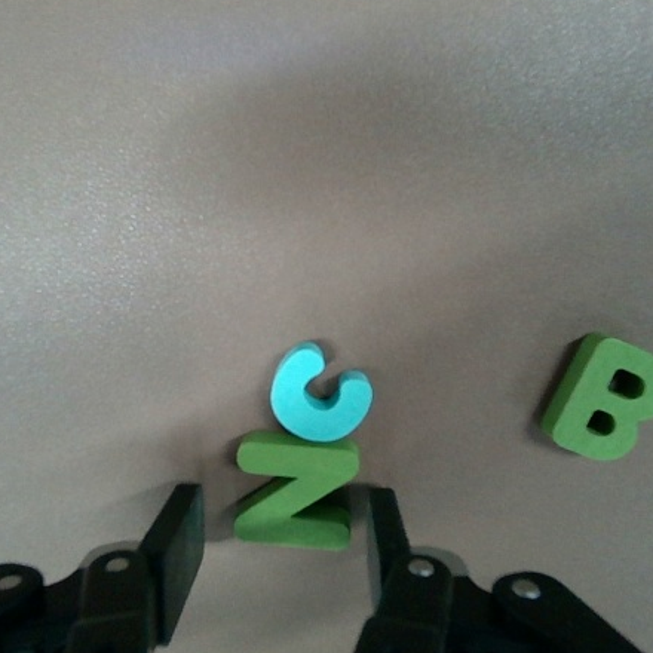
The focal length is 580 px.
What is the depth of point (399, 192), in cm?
14.3
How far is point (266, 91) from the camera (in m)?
0.137
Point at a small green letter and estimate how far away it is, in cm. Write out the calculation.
Position in the image: (616, 385)
Endpoints: (581, 453), (637, 347)
Span in the image = √((637 - 581)² + (453 - 347)²) = 120 px
Physical span ≈ 3.1 cm
Depth = focal length × physical span / span in the image = 580 × 3.1 / 120 = 15.0 cm
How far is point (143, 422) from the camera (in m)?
0.154
